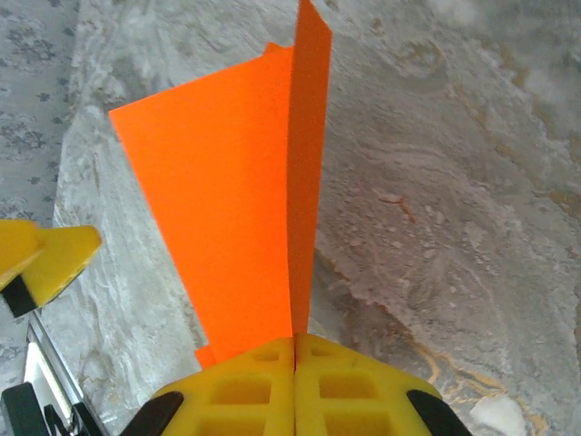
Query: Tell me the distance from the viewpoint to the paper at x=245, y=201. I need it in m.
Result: 0.097m.
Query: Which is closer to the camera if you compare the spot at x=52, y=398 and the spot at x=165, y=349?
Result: The spot at x=165, y=349.
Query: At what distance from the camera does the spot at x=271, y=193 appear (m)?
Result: 0.094m.
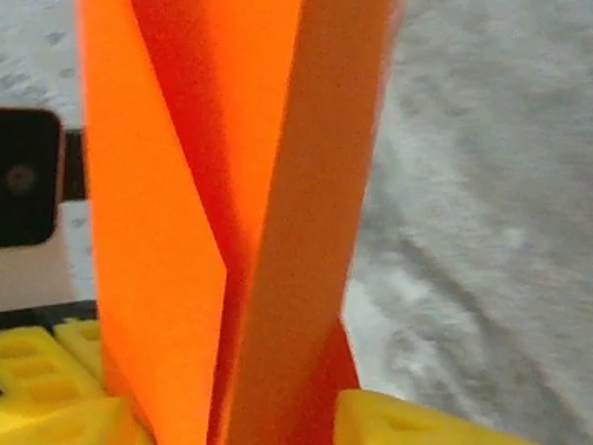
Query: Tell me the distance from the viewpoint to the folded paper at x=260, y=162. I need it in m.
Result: 0.094m.
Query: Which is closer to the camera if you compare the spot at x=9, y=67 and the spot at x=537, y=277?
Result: The spot at x=537, y=277.
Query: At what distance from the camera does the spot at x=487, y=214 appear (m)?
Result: 0.334m.
